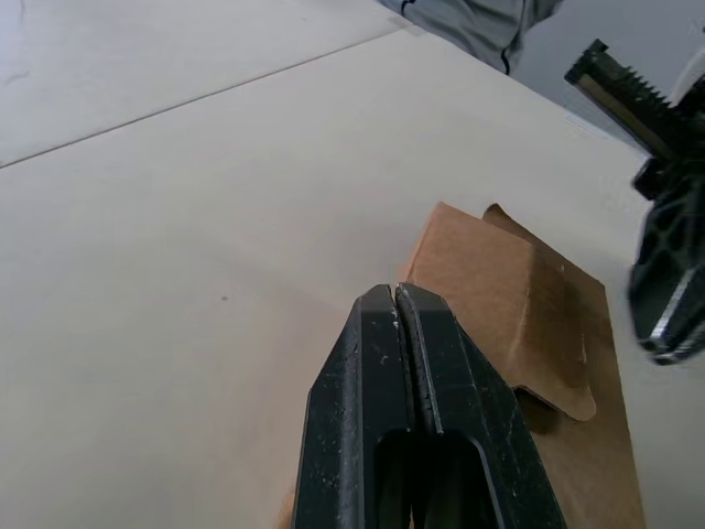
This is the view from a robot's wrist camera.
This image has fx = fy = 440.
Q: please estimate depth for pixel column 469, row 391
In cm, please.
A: 6.2 centimetres
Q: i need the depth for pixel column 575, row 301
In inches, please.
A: 5.3 inches
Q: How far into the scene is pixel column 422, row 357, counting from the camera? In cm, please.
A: 6.7 centimetres
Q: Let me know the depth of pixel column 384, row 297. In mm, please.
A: 84 millimetres
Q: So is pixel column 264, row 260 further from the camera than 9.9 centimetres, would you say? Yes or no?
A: yes
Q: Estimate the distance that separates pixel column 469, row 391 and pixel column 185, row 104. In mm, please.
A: 240 millimetres
